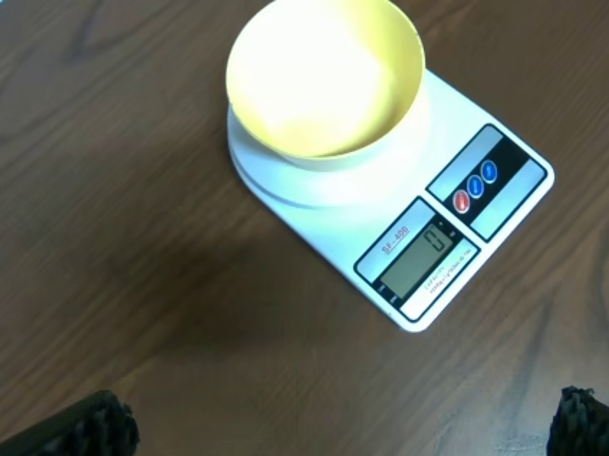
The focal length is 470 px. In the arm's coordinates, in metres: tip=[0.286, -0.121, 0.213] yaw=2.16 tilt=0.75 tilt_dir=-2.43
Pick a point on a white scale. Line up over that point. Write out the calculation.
White scale: at (407, 217)
Going straight down, the gripper lands at: (379, 405)
Gap right in the image ≈ 0.020 m
Gap up in the image ≈ 0.122 m
Image right, in the arm's axes = (cos(yaw), sin(yaw)) = (cos(2.16), sin(2.16)) = (-0.556, 0.831)
Image up, in the arm's axes = (-sin(yaw), cos(yaw)) = (-0.831, -0.556)
Move = gap right × image right + gap up × image up = 0.020 × (-0.556, 0.831) + 0.122 × (-0.831, -0.556) = (-0.113, -0.051) m
New position = tip + move = (0.286, -0.121) + (-0.113, -0.051) = (0.173, -0.172) m
Distance to move = √((-0.113)² + (-0.051)²) = 0.124 m
Already lined up (within 0.02 m)? 0.124 ≥ 0.02, so no
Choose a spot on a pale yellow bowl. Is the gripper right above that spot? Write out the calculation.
Pale yellow bowl: at (328, 55)
Going straight down, the gripper lands at: (379, 405)
Gap right in the image ≈ -0.032 m
Gap up in the image ≈ 0.233 m
Image right, in the arm's axes = (cos(yaw), sin(yaw)) = (cos(2.16), sin(2.16)) = (-0.556, 0.831)
Image up, in the arm's axes = (-sin(yaw), cos(yaw)) = (-0.831, -0.556)
Move = gap right × image right + gap up × image up = -0.032 × (-0.556, 0.831) + 0.233 × (-0.831, -0.556) = (-0.176, -0.156) m
New position = tip + move = (0.286, -0.121) + (-0.176, -0.156) = (0.110, -0.277) m
Distance to move = √((-0.176)² + (-0.156)²) = 0.235 m
Lined up (within 0.02 m)? 0.235 ≥ 0.02, so no
